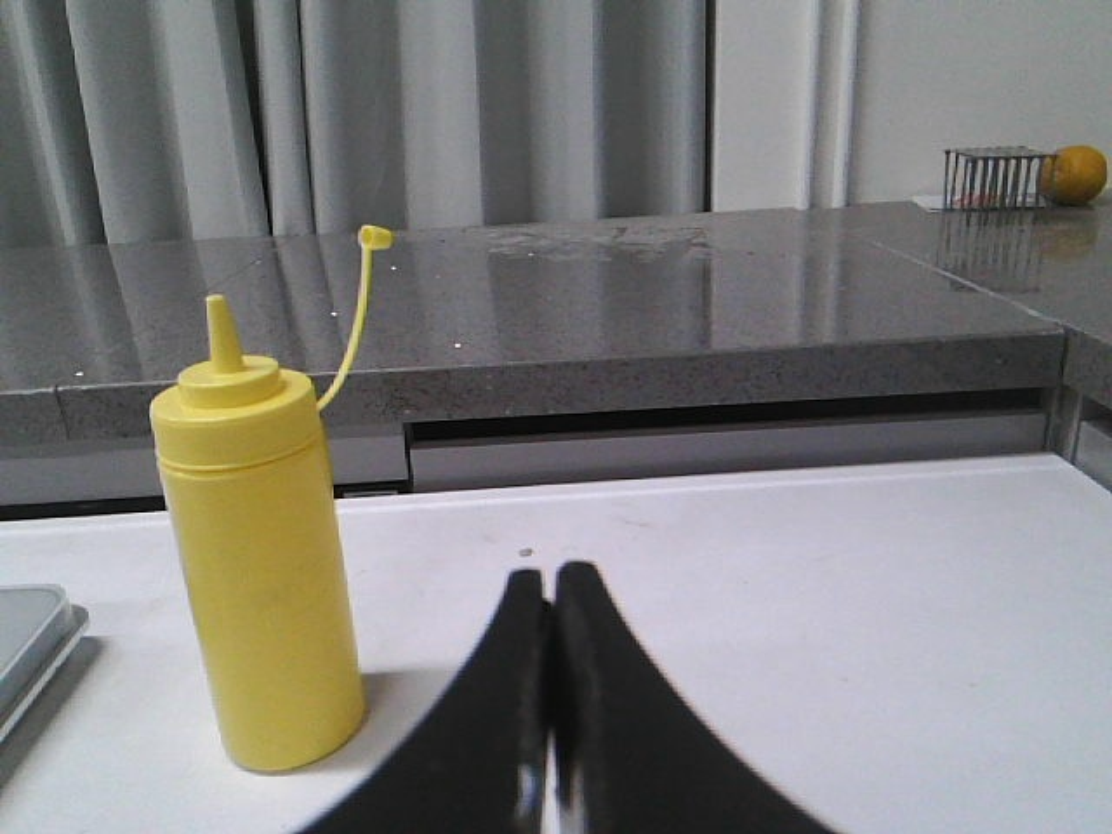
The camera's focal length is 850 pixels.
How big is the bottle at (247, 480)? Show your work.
Physical size ≈ 20.0 cm
Edges: (210, 296), (304, 763)
Apparent size = √((304 - 210)² + (763 - 296)²) = 476 px
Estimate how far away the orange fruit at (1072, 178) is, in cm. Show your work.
Physical size ≈ 6.7 cm
Edges: (1072, 146), (1072, 204)
Apparent size = 204 - 146 = 58 px
Depth = focal length × physical size / apparent size = 850 × 6.7 / 58 = 98.2 cm
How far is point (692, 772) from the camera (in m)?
0.069
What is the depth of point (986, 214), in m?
1.013
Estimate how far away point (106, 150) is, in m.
1.121
